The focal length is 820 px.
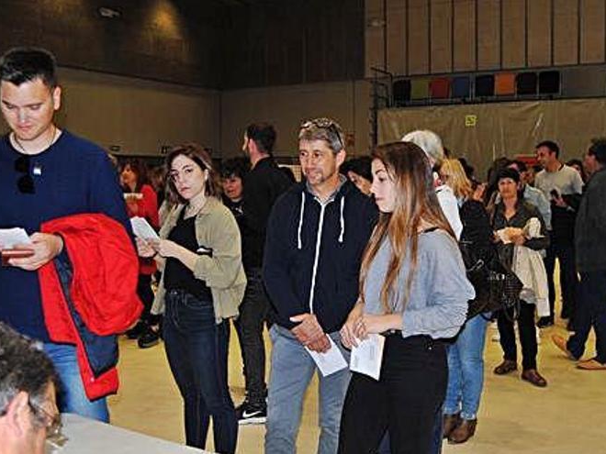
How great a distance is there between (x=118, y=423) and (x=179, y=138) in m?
15.3

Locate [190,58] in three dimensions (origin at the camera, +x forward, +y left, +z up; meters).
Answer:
(20.09, 2.75, 4.13)

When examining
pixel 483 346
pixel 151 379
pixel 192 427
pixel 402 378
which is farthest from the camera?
pixel 151 379

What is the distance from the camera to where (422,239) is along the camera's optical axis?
2.87m

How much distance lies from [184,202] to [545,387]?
3.41 metres

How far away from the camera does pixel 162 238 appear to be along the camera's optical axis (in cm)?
381

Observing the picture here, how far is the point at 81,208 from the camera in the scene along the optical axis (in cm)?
242

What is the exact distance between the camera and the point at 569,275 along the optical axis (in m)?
8.60

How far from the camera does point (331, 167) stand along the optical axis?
3335mm

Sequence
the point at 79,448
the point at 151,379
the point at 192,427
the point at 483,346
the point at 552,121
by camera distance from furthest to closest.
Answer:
1. the point at 552,121
2. the point at 151,379
3. the point at 483,346
4. the point at 192,427
5. the point at 79,448

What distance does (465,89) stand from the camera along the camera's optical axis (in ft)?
58.6

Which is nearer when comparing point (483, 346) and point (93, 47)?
point (483, 346)

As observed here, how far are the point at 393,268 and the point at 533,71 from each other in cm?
1527

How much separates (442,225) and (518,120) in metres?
14.7

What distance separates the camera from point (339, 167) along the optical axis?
3472mm

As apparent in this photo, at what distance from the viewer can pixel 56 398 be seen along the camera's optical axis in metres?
1.36

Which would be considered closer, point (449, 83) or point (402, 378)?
point (402, 378)

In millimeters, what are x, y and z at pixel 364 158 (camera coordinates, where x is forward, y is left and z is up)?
(4495, -338, 376)

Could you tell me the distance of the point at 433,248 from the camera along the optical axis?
2850 mm

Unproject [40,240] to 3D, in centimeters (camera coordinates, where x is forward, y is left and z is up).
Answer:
(222, 71, -4)

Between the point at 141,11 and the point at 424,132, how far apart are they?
15.9m

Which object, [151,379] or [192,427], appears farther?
[151,379]

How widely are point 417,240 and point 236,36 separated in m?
18.8
